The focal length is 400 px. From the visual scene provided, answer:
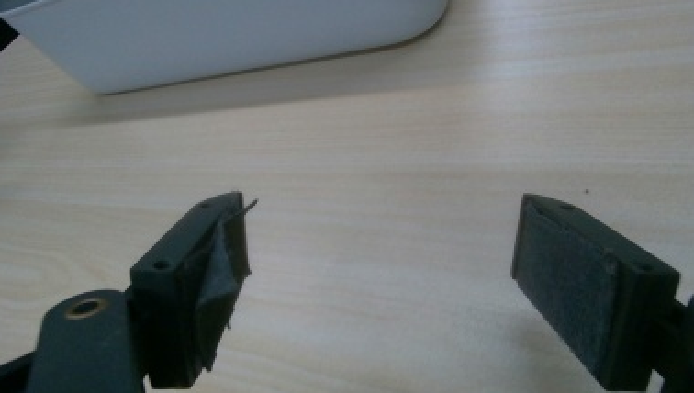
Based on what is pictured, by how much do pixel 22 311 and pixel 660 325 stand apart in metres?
0.271

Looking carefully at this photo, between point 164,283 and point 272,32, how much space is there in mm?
193

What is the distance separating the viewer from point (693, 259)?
12.0cm

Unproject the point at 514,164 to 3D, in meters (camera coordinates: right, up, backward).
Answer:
(0.066, 0.013, -0.158)

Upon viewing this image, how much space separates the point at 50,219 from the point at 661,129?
1.062ft

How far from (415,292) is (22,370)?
112 mm

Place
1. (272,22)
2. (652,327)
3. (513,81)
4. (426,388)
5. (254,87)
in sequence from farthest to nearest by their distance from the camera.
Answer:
(254,87), (272,22), (513,81), (426,388), (652,327)

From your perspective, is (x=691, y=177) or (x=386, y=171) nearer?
(x=691, y=177)

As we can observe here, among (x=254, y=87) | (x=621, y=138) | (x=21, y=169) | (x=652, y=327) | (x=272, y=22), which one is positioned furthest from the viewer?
(x=21, y=169)

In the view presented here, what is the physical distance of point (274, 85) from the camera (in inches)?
9.63

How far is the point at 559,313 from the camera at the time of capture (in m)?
0.082

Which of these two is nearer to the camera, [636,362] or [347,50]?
[636,362]

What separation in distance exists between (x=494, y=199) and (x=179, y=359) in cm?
12.2

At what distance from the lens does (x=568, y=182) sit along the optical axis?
146 millimetres

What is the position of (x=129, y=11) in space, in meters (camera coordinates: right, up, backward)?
(-0.130, 0.110, -0.233)

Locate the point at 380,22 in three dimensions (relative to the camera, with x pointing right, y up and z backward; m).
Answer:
(0.018, 0.092, -0.209)

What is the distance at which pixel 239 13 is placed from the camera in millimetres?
219

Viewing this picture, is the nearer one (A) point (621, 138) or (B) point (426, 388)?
(B) point (426, 388)

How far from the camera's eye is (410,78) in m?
0.206

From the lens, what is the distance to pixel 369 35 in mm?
217

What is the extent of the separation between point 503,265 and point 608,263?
7.6 centimetres

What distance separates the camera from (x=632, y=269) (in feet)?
0.201

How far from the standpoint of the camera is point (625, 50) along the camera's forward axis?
0.169m
